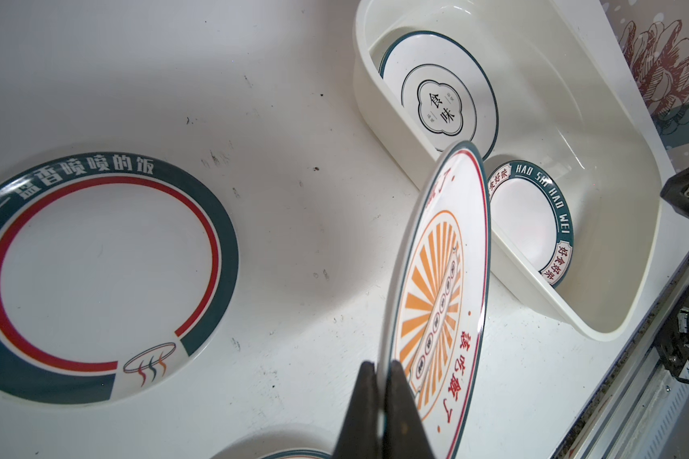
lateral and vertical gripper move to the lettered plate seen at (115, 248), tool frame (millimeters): 216 left, 36 down
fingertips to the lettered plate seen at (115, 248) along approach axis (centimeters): 13.2
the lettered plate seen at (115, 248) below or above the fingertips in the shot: above
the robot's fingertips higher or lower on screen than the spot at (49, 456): higher
